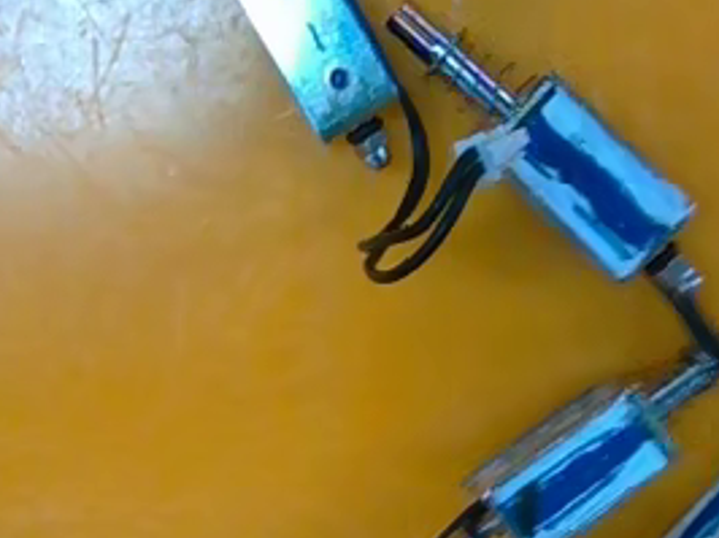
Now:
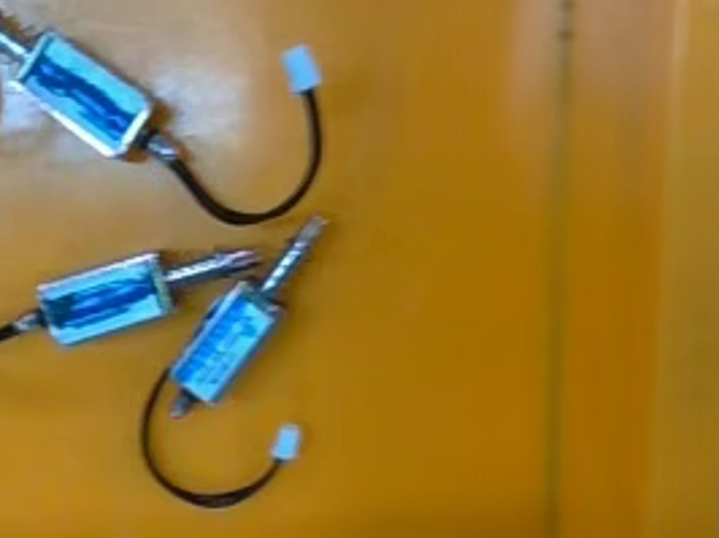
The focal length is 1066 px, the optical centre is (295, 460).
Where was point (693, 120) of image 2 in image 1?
out of view
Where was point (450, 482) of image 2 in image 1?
out of view
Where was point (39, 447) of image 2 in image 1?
out of view
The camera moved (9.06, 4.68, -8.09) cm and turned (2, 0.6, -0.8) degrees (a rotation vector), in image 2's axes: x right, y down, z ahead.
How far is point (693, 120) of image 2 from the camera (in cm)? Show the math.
Match in image 1: out of view, so can't triangulate
Depth ≈ 19.1 cm
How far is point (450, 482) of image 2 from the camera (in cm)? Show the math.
Match in image 1: out of view, so can't triangulate
Depth ≈ 27.9 cm
